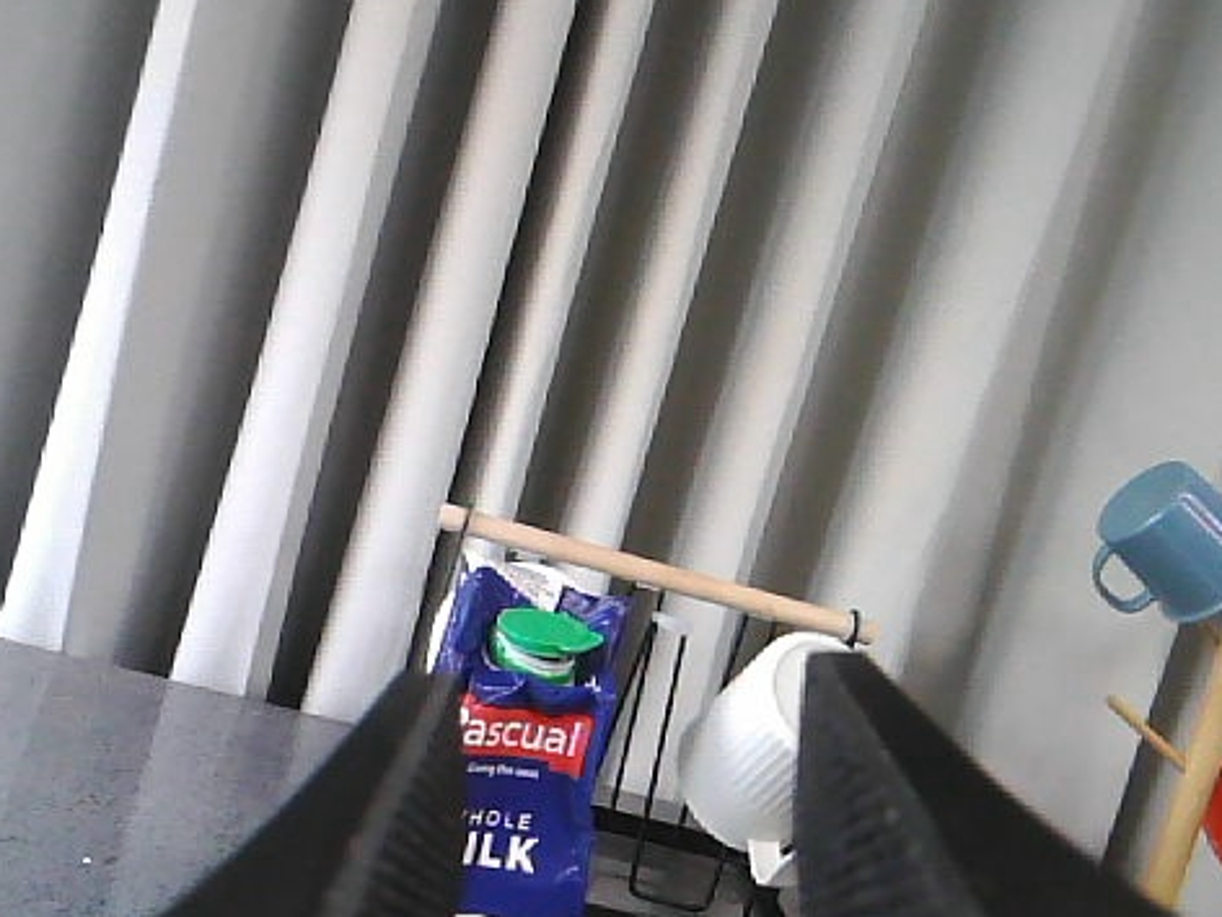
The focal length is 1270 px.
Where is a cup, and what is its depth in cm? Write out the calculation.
Pixel: (1197, 553)
Endpoints: (1127, 611), (1221, 497)
Size in the image = sqrt((1221 - 1127)^2 + (611 - 497)^2) = 148 px
True size: about 9.3 cm
Depth = focal length * true size / size in the image = 1270 * 9.3 / 148 = 79.8 cm
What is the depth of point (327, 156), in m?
0.78
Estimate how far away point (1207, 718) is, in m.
0.76
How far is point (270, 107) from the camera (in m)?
0.81
